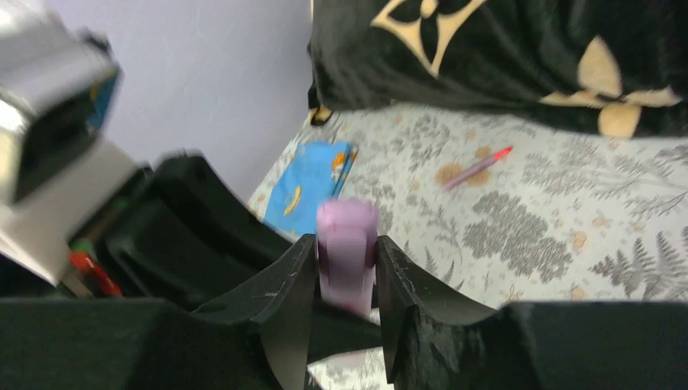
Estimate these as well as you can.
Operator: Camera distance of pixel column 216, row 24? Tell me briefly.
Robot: In camera coordinates, pixel column 216, row 24 has a depth of 627 millimeters.
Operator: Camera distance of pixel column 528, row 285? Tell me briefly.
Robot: In camera coordinates, pixel column 528, row 285 has a depth of 379 millimeters.
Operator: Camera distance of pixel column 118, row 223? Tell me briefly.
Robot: In camera coordinates, pixel column 118, row 223 has a depth of 119 millimeters.
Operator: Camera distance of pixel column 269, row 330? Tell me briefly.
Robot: In camera coordinates, pixel column 269, row 330 has a depth of 68 millimeters.
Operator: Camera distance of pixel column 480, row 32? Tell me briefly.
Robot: In camera coordinates, pixel column 480, row 32 has a depth of 379 millimeters.
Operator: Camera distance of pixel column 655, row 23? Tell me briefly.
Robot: In camera coordinates, pixel column 655, row 23 has a depth of 287 millimeters.
